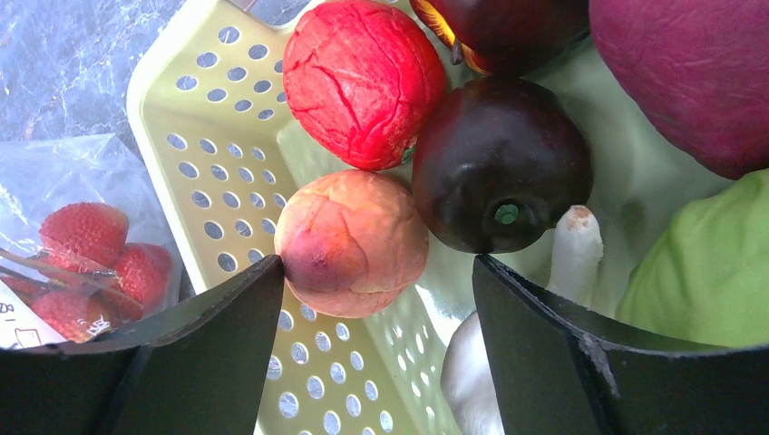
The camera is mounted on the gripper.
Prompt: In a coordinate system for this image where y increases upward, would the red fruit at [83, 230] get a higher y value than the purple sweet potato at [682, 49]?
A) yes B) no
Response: B

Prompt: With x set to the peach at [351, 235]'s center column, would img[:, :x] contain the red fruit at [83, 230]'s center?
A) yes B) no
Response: A

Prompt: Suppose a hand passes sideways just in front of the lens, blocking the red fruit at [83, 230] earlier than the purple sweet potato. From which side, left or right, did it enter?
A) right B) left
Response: B

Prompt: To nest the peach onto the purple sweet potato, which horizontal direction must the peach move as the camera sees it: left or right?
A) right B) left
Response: A

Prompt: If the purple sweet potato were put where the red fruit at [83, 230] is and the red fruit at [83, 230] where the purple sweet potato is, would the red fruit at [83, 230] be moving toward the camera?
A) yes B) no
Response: A

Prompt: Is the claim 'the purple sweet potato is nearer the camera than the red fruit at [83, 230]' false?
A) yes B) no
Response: B

